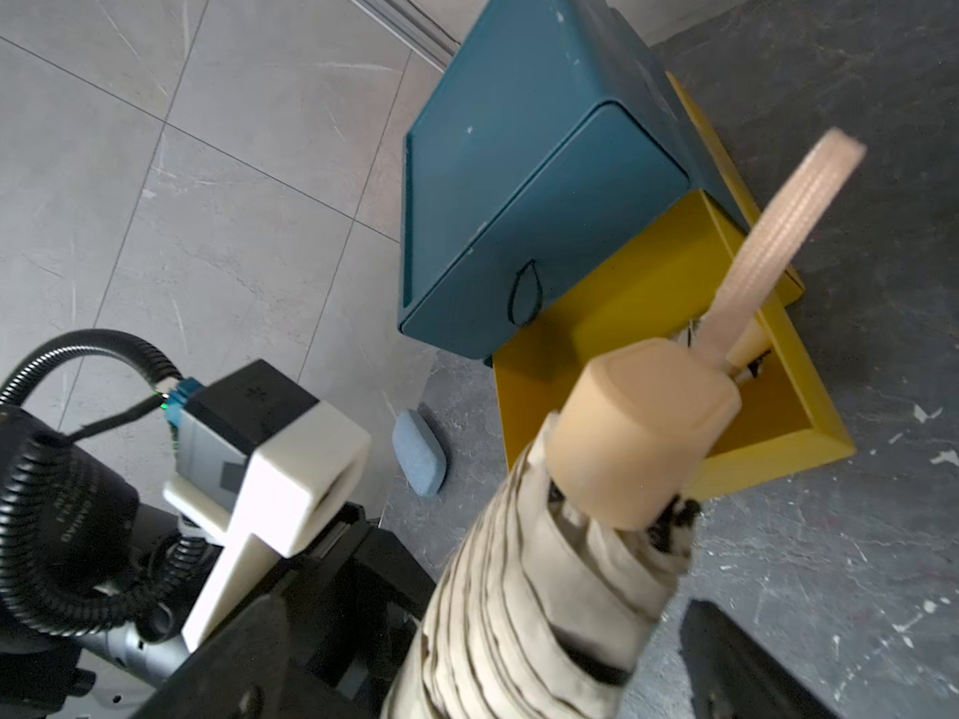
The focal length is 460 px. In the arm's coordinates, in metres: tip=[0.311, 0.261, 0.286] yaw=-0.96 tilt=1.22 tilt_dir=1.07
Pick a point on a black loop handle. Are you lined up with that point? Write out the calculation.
Black loop handle: pixel (534, 314)
Where the gripper would land, going straight down: (534, 621)
Error right in the picture ≈ -0.062 m
Error up in the picture ≈ 0.146 m
Picture right, in the arm's axes = (cos(yaw), sin(yaw)) = (cos(-0.96), sin(-0.96)) = (0.574, -0.819)
Picture up, in the arm's axes = (-sin(yaw), cos(yaw)) = (0.819, 0.574)
Move = error right * picture right + error up * picture up = -0.062 * (0.574, -0.819) + 0.146 * (0.819, 0.574) = (0.084, 0.135) m
New position = tip + move = (0.311, 0.261) + (0.084, 0.135) = (0.395, 0.396) m
Distance to move = sqrt(0.084^2 + 0.135^2) = 0.159 m
Lined up (within 0.02 m)? 0.159 >= 0.02, so no
